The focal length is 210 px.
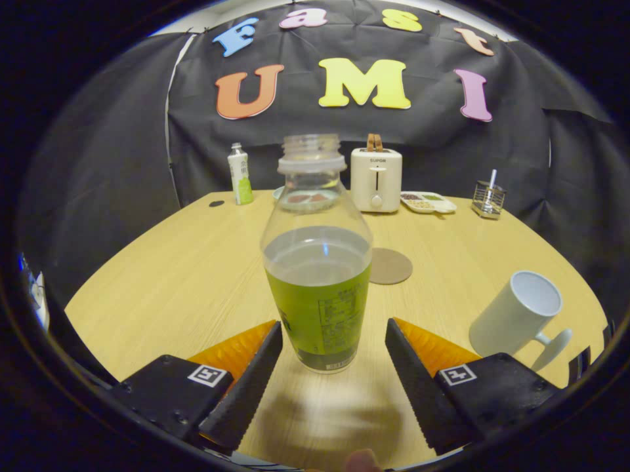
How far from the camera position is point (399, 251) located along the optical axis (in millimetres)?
335

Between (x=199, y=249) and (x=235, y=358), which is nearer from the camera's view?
(x=235, y=358)

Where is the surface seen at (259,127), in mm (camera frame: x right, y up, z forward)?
(-224, 477, 692)

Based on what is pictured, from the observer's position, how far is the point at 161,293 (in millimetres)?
248

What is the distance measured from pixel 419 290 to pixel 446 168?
0.669 meters

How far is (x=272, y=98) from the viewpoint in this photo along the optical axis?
24.74 inches

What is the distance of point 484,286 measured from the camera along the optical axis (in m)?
0.232

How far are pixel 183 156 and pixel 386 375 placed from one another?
1085mm

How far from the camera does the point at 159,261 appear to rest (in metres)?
0.329

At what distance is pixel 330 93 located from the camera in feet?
1.954

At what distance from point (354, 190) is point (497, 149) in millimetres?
724

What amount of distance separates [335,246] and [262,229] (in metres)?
0.374

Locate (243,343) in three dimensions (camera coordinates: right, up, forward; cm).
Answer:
(-4.4, -7.3, 10.5)

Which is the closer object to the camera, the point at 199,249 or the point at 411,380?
the point at 411,380

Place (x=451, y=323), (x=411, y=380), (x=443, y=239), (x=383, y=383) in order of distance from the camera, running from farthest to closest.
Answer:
(x=443, y=239), (x=451, y=323), (x=383, y=383), (x=411, y=380)

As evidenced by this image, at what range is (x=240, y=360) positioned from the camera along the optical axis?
0.287 ft

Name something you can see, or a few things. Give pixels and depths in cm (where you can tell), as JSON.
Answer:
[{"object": "cup", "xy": [517, 314]}, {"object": "uncapped juice bottle", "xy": [317, 262], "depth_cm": 9.6}]

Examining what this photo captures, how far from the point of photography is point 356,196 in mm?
482
